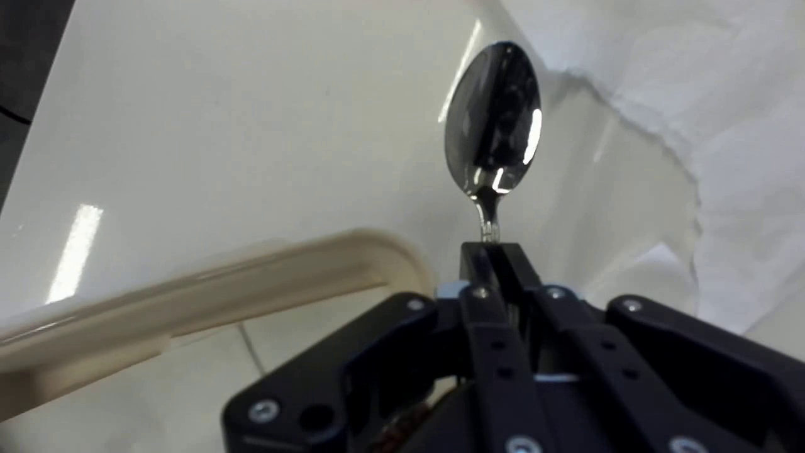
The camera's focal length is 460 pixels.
Input: What's the minimum gripper opening that fits around the grey metal spoon near (492,119)? (Unit: millimetres) Roughly is fine. Return JSON.
Output: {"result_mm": 34}
Input: Depth to the grey metal spoon near (492,119), please. (Unit: millimetres) Roughly is fine. Return JSON.
Output: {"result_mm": 160}
Input: The length of the grey metal spoon near (492,119) is what? (Unit: millimetres) Roughly is fine. Return JSON.
Output: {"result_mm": 55}
